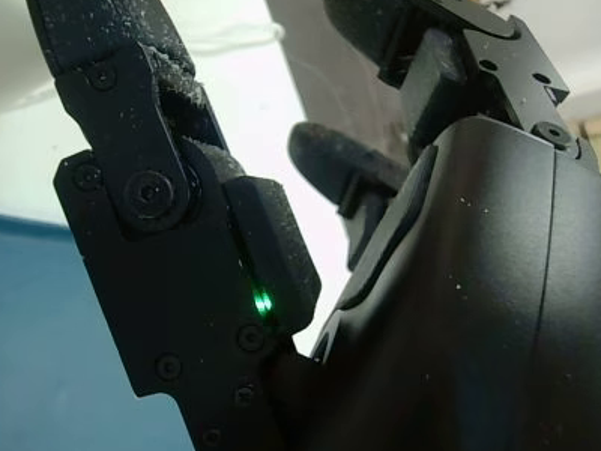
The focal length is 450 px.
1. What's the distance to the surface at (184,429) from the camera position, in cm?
31.4cm
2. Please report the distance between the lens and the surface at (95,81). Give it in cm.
7.5cm
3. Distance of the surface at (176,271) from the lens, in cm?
7.6cm
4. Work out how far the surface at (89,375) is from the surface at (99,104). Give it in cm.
23.3cm
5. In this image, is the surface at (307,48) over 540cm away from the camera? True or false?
false
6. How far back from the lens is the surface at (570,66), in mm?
2950mm
